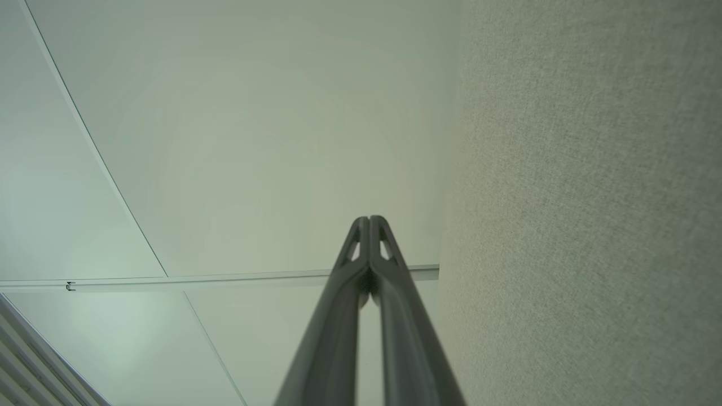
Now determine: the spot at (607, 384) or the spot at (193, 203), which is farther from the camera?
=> spot at (193, 203)
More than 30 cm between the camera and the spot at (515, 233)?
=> No
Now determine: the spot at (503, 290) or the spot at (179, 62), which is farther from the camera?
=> spot at (179, 62)
